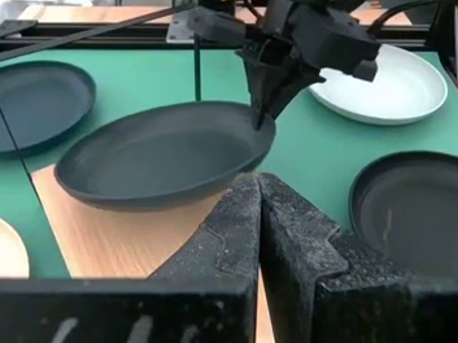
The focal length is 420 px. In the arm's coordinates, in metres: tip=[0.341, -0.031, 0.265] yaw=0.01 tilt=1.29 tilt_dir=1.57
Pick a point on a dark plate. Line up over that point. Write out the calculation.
Dark plate: at (165, 156)
Where the gripper would land: below the image
Error right in the image ≈ -0.059 m
Error up in the image ≈ 0.218 m
Image right, in the arm's axes = (cos(yaw), sin(yaw)) = (cos(0.01), sin(0.01)) = (1.000, 0.010)
Image up, in the arm's axes = (-sin(yaw), cos(yaw)) = (-0.010, 1.000)
Move = error right × image right + error up × image up = -0.059 × (1.000, 0.010) + 0.218 × (-0.010, 1.000) = (-0.061, 0.217) m
Target = tip + move = (0.341, -0.031) + (-0.061, 0.217) = (0.280, 0.186) m
Distance to move = √((-0.061)² + 0.217²) = 0.225 m
Already lined up (within 0.02 m)? 0.225 ≥ 0.02, so no
